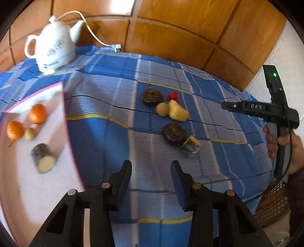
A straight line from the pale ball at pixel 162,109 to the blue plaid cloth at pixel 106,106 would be 11 centimetres long.
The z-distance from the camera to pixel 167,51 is 42 centimetres.
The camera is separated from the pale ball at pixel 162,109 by 23 centimetres.
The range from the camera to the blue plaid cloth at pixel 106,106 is 20 centimetres.
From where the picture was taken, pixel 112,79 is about 26 centimetres away.
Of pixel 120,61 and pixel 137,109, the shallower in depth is pixel 137,109.
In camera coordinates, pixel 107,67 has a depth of 29 centimetres.
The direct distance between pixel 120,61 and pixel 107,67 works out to 6 centimetres.
